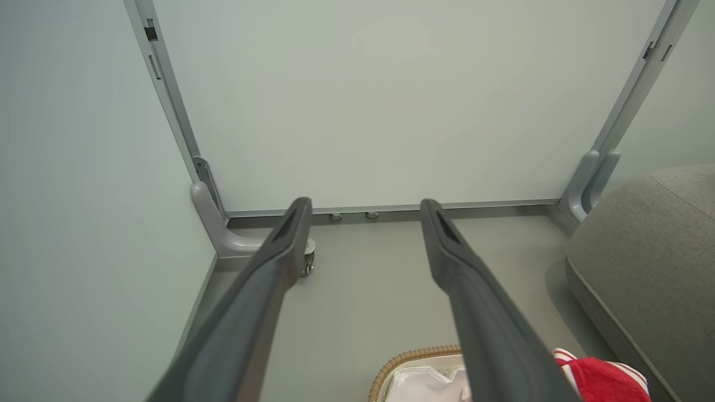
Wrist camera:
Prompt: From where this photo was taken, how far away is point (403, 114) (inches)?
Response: It's roughly 22.9 in from the lens.

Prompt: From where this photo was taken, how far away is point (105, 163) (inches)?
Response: It's roughly 11.7 in from the lens.

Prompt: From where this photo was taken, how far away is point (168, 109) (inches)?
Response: It's roughly 16.5 in from the lens.

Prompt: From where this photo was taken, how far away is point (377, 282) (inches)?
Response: It's roughly 24.8 in from the lens.

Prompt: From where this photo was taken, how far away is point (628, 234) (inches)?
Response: It's roughly 16.9 in from the lens.

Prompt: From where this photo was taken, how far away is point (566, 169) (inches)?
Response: It's roughly 28.4 in from the lens.

